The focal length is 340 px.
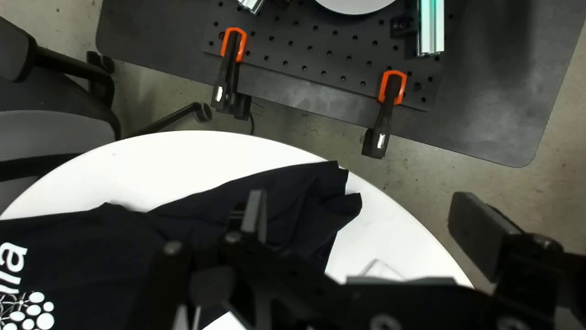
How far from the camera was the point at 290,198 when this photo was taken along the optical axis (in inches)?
17.98

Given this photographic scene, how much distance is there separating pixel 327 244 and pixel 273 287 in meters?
0.384

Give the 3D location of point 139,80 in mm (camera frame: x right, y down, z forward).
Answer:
(-639, -355, 1393)

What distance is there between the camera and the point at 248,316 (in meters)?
0.111

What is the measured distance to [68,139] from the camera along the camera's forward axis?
29.33 inches

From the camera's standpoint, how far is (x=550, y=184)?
1192 millimetres

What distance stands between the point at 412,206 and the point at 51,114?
3.731 feet

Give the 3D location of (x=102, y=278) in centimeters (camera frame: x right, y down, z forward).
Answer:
(-28.5, 16.8, 49.9)

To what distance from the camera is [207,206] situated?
48.6 cm

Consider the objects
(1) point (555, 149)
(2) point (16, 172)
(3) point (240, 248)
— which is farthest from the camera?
(1) point (555, 149)

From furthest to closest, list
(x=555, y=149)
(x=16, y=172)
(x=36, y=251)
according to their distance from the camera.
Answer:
(x=555, y=149) → (x=16, y=172) → (x=36, y=251)

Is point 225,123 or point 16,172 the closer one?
point 16,172

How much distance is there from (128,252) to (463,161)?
1.144 meters

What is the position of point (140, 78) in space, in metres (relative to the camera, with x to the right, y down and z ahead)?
(-0.634, -0.362, 1.391)

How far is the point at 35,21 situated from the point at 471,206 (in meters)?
1.888

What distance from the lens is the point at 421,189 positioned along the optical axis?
49.62 inches

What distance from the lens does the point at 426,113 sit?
16.93 inches

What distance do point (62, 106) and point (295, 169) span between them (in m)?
0.557

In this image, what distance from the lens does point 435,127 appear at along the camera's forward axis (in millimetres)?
431

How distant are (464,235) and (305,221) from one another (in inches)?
12.10

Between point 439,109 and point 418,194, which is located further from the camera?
point 418,194

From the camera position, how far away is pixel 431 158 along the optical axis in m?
1.243
